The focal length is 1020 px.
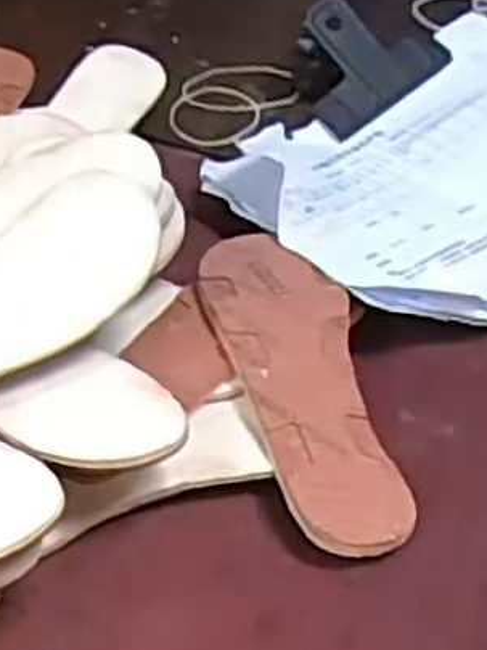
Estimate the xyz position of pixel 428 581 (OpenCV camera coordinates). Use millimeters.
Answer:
(89, 124, 493)

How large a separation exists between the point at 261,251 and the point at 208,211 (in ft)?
0.28

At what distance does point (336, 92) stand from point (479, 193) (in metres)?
0.14

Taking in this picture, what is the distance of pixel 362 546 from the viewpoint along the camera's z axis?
1.576ft

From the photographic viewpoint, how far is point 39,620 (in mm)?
454

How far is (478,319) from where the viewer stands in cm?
60.1

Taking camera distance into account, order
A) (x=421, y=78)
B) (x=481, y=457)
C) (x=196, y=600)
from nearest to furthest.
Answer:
(x=196, y=600) < (x=481, y=457) < (x=421, y=78)

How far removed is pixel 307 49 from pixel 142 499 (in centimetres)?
46.0

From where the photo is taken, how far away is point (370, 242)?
2.125 feet

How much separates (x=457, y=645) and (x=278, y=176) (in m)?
0.31

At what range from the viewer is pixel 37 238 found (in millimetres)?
539

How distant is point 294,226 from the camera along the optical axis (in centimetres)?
65.8

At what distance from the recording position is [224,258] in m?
0.61

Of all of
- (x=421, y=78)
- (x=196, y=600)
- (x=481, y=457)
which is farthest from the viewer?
(x=421, y=78)

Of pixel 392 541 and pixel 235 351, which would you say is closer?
pixel 392 541

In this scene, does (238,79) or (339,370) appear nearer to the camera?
(339,370)

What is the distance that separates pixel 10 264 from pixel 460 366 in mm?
260

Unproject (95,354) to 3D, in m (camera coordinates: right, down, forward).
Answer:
(-0.075, 0.015, 0.518)

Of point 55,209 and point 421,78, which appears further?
point 421,78

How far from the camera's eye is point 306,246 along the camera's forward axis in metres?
0.64

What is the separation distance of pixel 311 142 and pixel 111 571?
1.215 feet

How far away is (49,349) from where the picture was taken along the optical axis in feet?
1.64

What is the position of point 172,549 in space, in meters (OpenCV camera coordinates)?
(-0.034, 0.109, 0.488)
